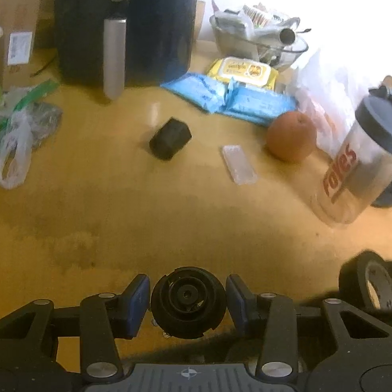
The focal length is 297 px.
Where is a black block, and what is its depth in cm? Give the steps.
Position in the image: (170, 139)
Endpoints: (153, 155), (185, 123)
Size in the image = √((185 - 153)² + (155 - 123)²) = 45 px
Real size ≈ 6.2 cm
Depth = focal length · real size / size in the image = 297 · 6.2 / 45 = 40.9 cm
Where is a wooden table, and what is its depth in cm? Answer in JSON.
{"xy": [150, 204], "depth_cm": 35.6}
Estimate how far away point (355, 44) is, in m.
0.728
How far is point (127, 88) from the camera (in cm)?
49.4
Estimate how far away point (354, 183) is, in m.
0.307
